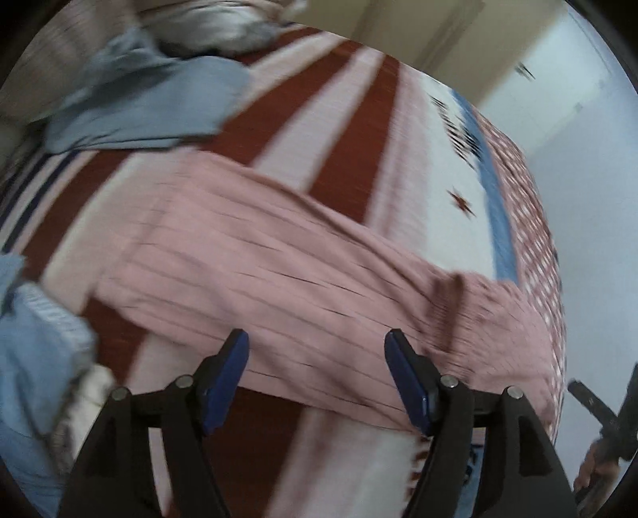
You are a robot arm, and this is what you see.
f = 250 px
Say the depth of the surface at <358, 288>.
20.5 cm
Distance of the surface at <157, 272> from the lens?
15.4 cm
Depth order question: does the surface at <253, 433> come after the surface at <400, 420> going away from the camera?
Nope
Depth estimate for the surface at <293, 428>, please.
15.6 cm
